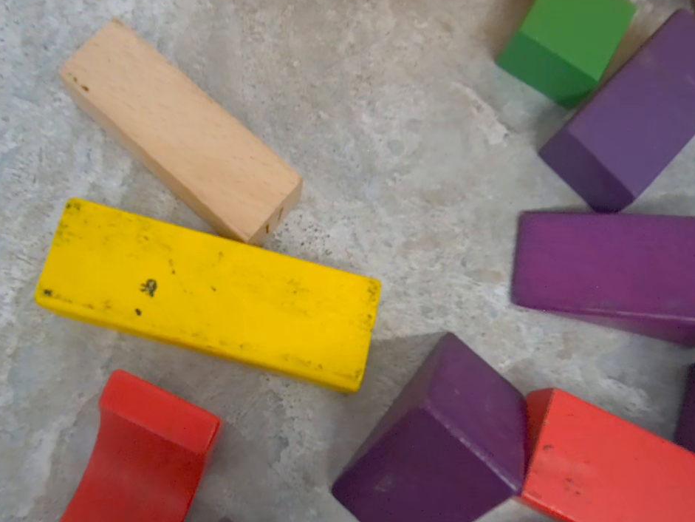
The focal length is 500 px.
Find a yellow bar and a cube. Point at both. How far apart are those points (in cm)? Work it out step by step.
Yellow bar: pixel (139, 276), depth ≈ 13.3 cm
Cube: pixel (435, 467), depth ≈ 11.9 cm
Gap across the image ≈ 8.7 cm
Depth gap = 13.3 - 11.9 = 1.4 cm
Total distance = √(gap across the image² + depth gap²) = √(8.7² + 1.4²) = 8.8 cm
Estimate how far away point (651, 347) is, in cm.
15.0
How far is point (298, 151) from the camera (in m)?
0.158
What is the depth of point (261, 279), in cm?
13.4
